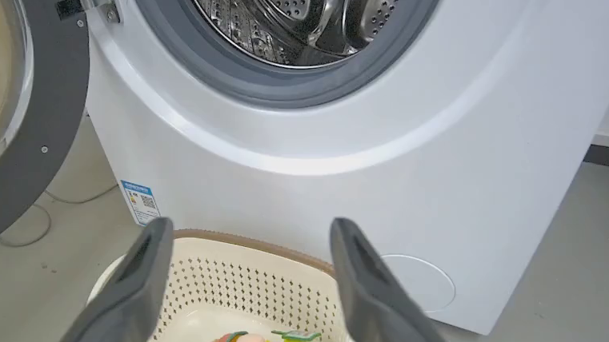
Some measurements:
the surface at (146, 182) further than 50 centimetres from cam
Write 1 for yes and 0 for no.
1
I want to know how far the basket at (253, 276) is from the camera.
That's 53.7 centimetres.
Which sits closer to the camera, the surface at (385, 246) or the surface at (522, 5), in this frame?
The surface at (522, 5) sits closer.
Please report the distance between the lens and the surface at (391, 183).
The camera is 44.7 centimetres from the surface at (391, 183).
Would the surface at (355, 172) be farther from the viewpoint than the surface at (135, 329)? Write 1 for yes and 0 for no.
1
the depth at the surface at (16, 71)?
I'd estimate 39.1 centimetres.
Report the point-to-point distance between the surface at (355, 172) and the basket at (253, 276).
Approximately 20.8 centimetres.
